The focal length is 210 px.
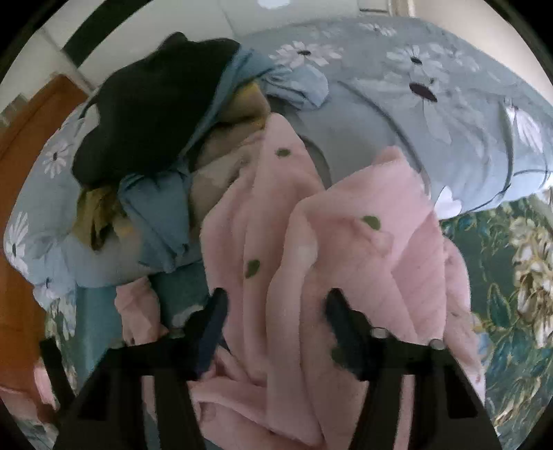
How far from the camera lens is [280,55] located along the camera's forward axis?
406mm

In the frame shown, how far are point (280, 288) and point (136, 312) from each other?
21.2 cm

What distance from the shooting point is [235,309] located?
0.17 m

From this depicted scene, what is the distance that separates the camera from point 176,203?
0.19m

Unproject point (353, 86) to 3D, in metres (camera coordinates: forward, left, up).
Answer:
(0.228, -0.111, 0.212)

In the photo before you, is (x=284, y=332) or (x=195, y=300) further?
(x=195, y=300)

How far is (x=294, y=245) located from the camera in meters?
0.12

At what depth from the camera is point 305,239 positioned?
12.3cm

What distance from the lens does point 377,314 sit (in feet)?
0.35

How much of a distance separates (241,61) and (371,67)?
27.1 centimetres

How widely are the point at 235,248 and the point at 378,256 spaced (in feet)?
0.36

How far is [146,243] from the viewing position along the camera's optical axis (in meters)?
0.17

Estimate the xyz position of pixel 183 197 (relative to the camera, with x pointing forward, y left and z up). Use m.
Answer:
(0.201, 0.094, 0.041)

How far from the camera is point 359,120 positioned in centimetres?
21.0

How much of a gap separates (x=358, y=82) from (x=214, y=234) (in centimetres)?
28.9

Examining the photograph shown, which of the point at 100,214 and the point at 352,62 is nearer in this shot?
the point at 100,214

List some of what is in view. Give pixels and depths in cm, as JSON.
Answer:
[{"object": "daisy-print quilt", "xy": [432, 104], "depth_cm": 18.0}, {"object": "dark garment", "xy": [152, 104], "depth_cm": 16.8}]

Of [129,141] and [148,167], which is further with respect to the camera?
[148,167]
